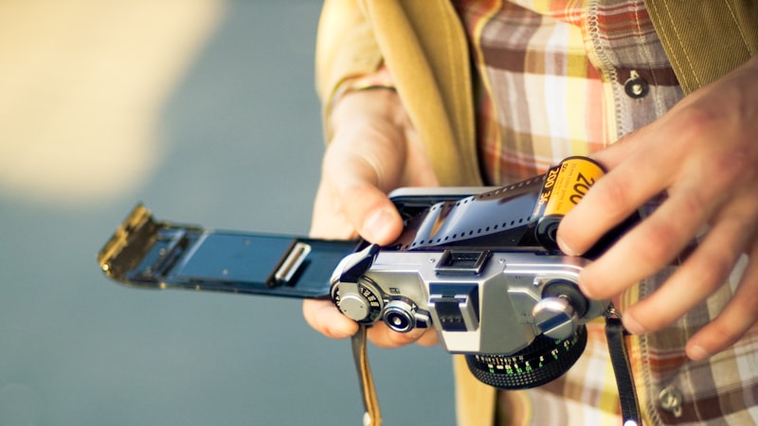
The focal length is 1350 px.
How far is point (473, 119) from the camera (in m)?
0.80
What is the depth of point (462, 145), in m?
0.81
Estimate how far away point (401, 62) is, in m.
0.79
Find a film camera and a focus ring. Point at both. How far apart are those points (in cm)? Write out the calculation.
Film camera: at (416, 275), depth ≈ 67.5 cm
Focus ring: at (529, 363), depth ≈ 67.4 cm
Difference across the image ≈ 7.2 cm
Depth difference = 67.5 - 67.4 = 0.1 cm
Straight-line distance = √(difference across the image² + depth difference²) = √(7.2² + 0.1²) = 7.2 cm
